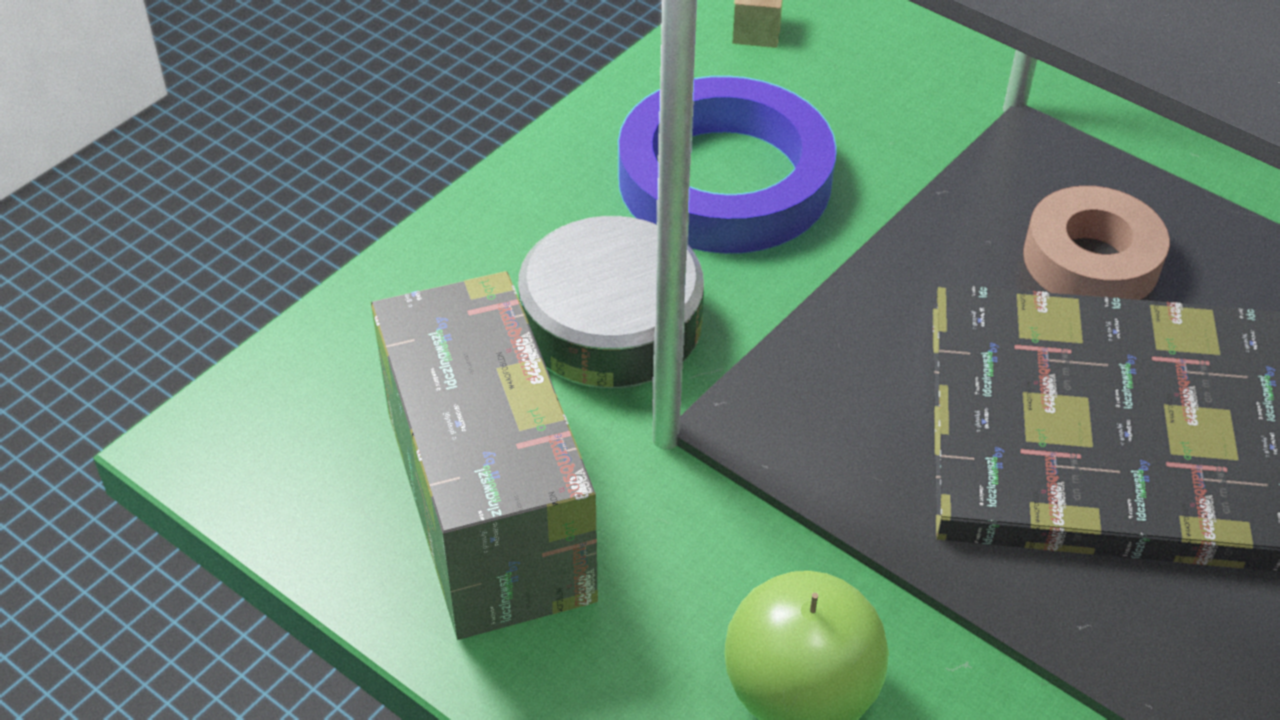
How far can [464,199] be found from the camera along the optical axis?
2.744 ft

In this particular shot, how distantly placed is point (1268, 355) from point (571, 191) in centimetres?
34.3

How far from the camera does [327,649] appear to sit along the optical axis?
0.674 m

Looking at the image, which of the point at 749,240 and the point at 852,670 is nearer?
the point at 852,670

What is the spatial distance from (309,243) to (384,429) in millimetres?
1282

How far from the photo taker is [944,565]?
678 mm

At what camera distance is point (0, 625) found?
1607 millimetres

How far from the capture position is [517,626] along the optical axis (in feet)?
2.181

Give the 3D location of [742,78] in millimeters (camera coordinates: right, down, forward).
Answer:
(54, -148, 866)

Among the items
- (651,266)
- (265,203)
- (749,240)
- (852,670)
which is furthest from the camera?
(265,203)

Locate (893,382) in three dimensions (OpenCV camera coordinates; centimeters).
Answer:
(11.5, 1.0, 74.6)

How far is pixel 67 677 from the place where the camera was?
156.9 centimetres

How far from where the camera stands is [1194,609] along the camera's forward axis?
0.665 metres

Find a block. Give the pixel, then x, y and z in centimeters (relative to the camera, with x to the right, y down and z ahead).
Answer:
(757,22), at (6.5, -18.7, 91.2)

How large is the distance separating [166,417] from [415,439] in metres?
0.162

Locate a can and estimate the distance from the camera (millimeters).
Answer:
[602, 301], 739 millimeters

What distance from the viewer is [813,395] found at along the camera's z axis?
740mm

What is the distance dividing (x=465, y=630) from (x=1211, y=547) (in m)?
0.304

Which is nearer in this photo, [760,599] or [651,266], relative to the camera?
[760,599]
